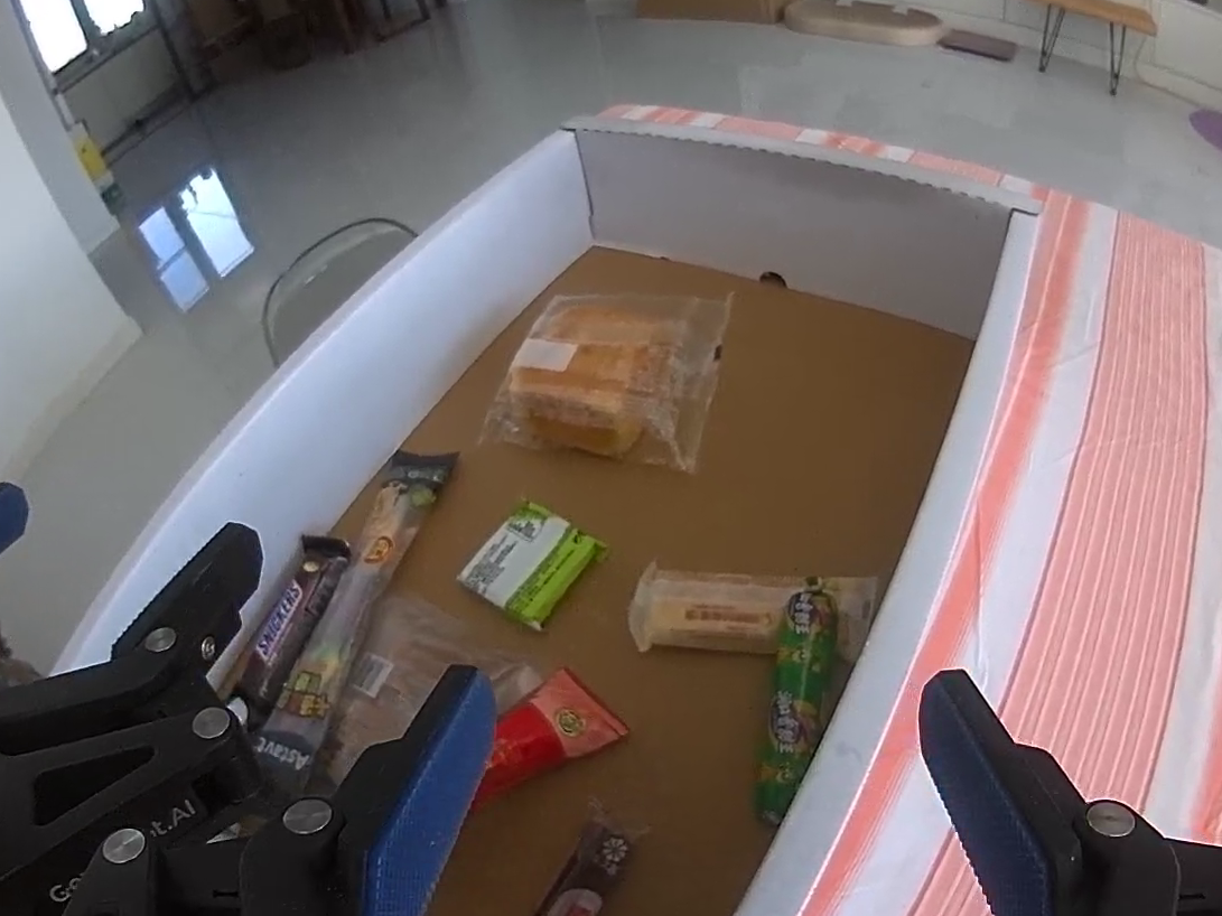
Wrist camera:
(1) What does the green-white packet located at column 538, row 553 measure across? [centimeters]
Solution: 5.1cm
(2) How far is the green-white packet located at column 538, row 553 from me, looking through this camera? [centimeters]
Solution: 30.6cm
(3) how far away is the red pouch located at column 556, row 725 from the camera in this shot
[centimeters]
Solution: 25.6cm
